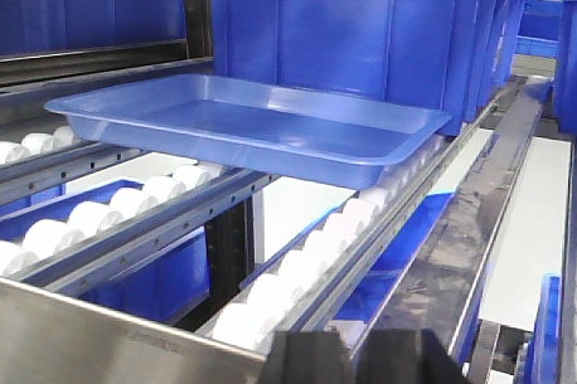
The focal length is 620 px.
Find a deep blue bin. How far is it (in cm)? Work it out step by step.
Location: (391, 34)
Endpoints: (214, 28), (476, 54)
Size in the image = √((476 - 214)² + (54 - 28)²) = 263 px
Real size ≈ 31.5 cm
Distance = focal length · real size / size in the image = 620 · 31.5 / 263 = 74.3 cm
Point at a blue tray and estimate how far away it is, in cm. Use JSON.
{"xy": [309, 135], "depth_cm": 64.2}
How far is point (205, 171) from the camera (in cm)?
51.5
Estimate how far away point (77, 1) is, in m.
0.808
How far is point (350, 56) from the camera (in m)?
0.710
